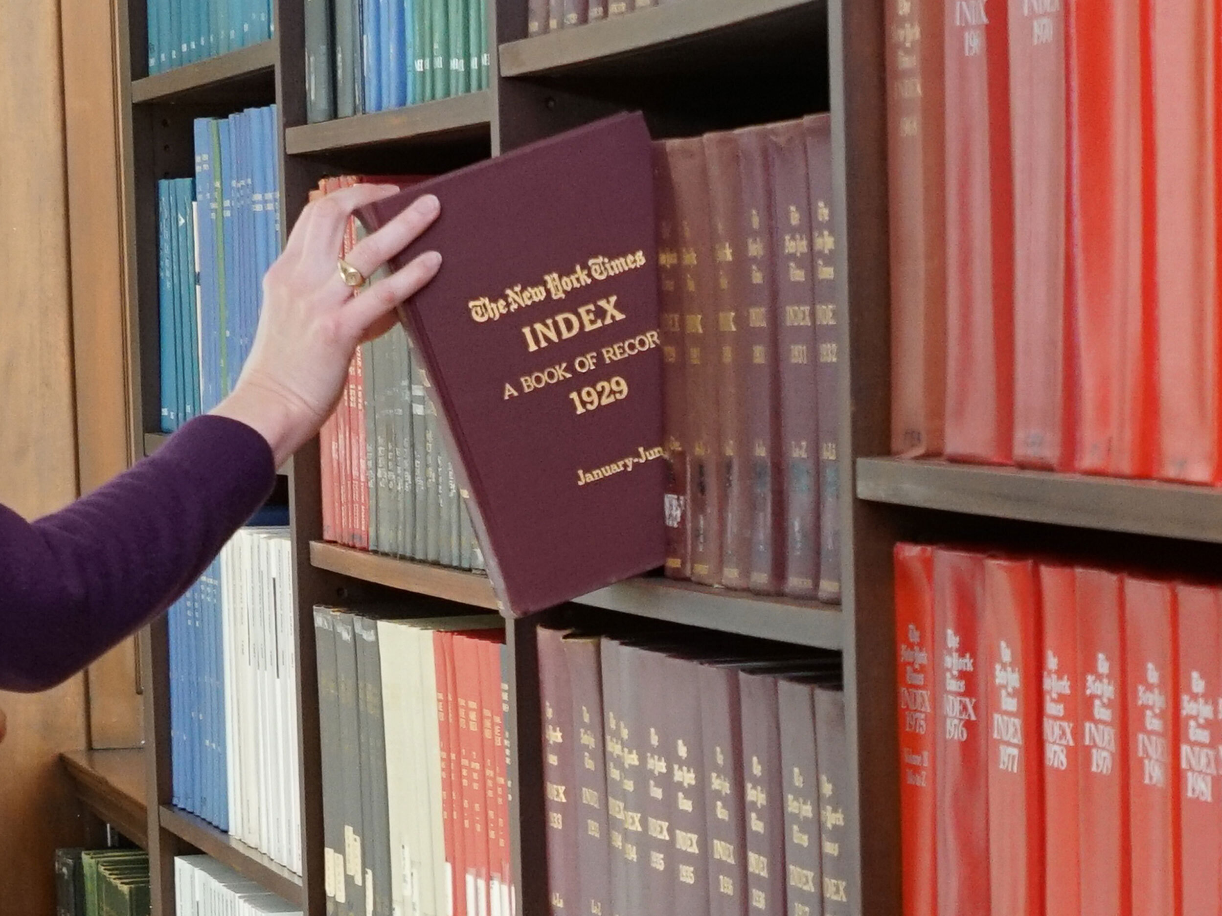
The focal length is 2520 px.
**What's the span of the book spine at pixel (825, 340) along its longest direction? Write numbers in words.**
twenty-six centimetres

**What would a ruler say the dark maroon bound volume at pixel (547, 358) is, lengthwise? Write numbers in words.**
twenty-six centimetres

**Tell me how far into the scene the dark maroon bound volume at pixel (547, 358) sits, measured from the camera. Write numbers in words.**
one hundred forty-three centimetres

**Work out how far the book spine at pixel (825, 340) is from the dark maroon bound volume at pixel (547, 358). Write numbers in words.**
seventeen centimetres

